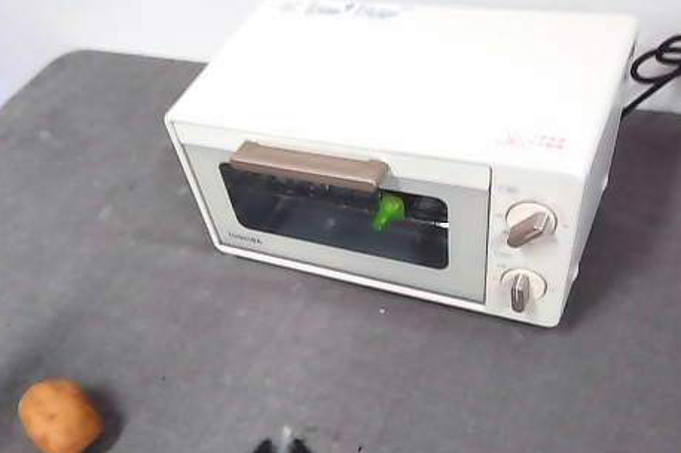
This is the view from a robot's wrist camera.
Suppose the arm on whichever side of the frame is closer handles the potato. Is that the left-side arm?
yes
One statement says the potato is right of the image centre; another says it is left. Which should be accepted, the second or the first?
the second
